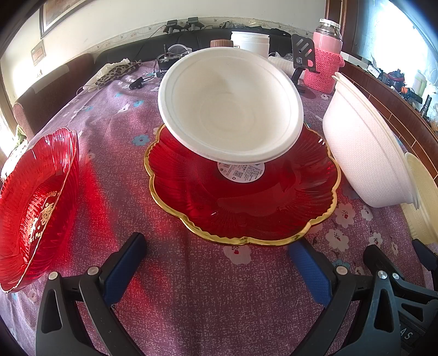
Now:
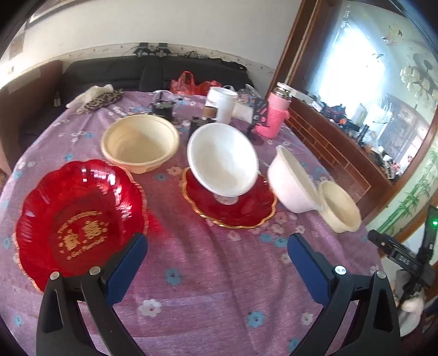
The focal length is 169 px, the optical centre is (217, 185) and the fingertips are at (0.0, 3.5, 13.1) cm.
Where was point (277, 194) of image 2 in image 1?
[342, 164]
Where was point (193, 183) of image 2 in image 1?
[175, 144]
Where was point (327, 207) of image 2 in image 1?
[420, 200]
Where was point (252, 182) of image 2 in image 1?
[291, 135]
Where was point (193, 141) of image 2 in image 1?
[173, 73]
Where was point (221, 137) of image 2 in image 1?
[234, 68]
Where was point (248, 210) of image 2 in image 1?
[286, 195]
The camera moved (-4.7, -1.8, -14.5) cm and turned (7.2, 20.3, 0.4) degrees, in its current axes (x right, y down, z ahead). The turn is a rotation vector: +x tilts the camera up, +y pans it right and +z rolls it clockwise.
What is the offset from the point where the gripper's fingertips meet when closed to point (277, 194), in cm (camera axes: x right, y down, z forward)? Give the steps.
Match in image 1: (342, 164)
Lens distortion: too large to triangulate
Depth ~ 28.4 cm
Right of the camera ~ 10.6 cm
Down from the camera ~ 1.6 cm
Offset = (right, down, depth) - fingertips = (10.6, 1.6, 28.4) - (0.0, 3.5, 13.1) = (10.6, -1.9, 15.3) cm
Would the fingertips close on that exact spot? no
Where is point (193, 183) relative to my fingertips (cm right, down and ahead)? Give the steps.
Match in image 1: (175, 144)
Lens distortion: small
Corrected for the turn = (175, 144) rotated by (-7.2, -20.3, -0.4) degrees = (104, 162)
Disparity in x = 104 - 193 = -89 px
Pixels from centre = 104 - 217 = -113 px
Depth = (focal length * move right - pixels from centre * move ahead) / disparity = (169 * (-4.7) - (-113) * (-14.5)) / (-89) = (-794.3 - 1638.5) / (-89) = -2432.8 / (-89) = 27.3 cm
Right of the camera = (x - centre x) * depth / focal length = (193 - 217) * 27.3 / 169 = -3.9 cm
Down from the camera = (y - centre y) * depth / focal length = (183 - 185) * 27.3 / 169 = -0.3 cm
Offset = (right, down, depth) - fingertips = (-3.9, -0.3, 27.3) - (0.0, 3.5, 13.1) = (-3.9, -3.8, 14.2) cm
Would the fingertips close on that exact spot? no
